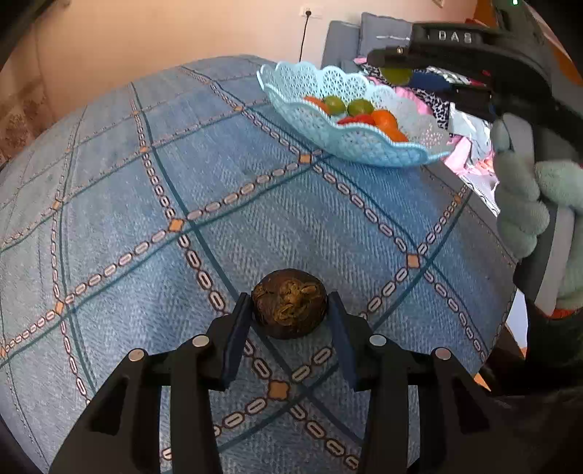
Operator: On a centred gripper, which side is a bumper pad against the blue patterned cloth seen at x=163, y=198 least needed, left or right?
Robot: right
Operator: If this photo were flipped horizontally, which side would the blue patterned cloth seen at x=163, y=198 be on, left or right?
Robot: right
